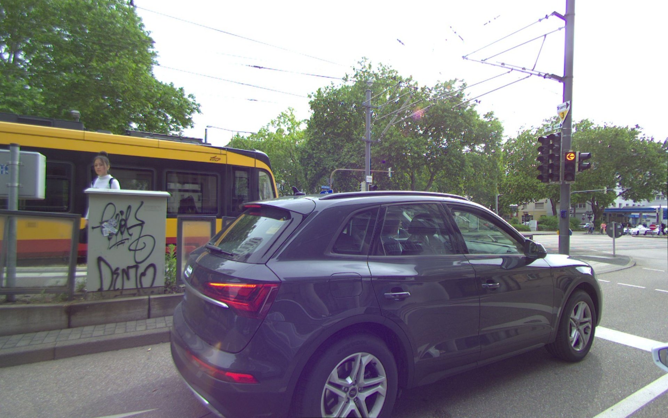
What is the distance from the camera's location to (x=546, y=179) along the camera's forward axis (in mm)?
10040

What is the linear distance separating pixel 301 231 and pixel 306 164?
4329cm

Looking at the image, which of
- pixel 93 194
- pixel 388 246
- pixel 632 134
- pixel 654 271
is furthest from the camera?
pixel 632 134

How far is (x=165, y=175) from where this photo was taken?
950 centimetres

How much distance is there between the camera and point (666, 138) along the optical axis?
6113cm

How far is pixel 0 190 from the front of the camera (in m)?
3.67

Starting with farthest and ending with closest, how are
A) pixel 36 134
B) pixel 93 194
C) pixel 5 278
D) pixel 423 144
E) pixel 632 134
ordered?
pixel 632 134
pixel 423 144
pixel 36 134
pixel 5 278
pixel 93 194

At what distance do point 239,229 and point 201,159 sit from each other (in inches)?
304

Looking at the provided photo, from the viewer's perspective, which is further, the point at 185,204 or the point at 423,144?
the point at 423,144

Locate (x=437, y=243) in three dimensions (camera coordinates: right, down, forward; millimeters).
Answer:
(854, 259, 2884)

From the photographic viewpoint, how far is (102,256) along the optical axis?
3.98 m

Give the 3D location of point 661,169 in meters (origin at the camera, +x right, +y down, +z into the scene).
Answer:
(54.68, -6.72, 57.65)

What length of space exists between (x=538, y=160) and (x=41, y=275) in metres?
11.8

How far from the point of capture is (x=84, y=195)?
3.84m

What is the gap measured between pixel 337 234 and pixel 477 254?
4.38ft

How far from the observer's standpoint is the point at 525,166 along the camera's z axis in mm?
75033

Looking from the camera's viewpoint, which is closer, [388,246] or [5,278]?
[388,246]

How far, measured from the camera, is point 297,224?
219 cm

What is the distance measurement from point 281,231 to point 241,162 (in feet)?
30.2

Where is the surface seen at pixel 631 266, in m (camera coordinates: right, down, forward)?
(8.59, 1.55, 9.97)

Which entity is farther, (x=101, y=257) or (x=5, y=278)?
(x=5, y=278)

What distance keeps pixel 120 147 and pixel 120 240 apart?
6.19 meters

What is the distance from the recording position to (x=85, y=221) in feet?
12.9
